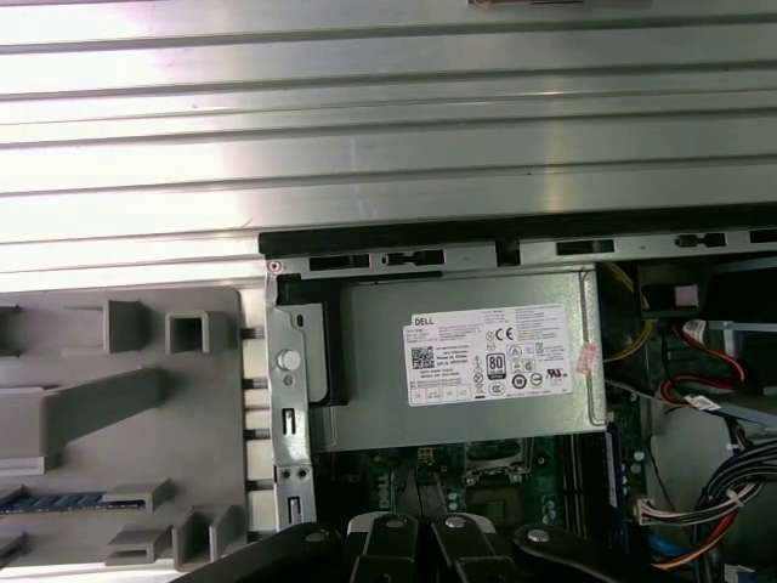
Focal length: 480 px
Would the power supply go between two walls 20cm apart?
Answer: Yes
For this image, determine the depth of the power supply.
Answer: The camera is 22.5cm from the power supply.
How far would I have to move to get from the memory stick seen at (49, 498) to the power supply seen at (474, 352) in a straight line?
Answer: About 34.9cm.
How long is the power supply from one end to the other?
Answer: Roughly 12.0cm.
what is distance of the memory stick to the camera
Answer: 35.9cm, roughly.
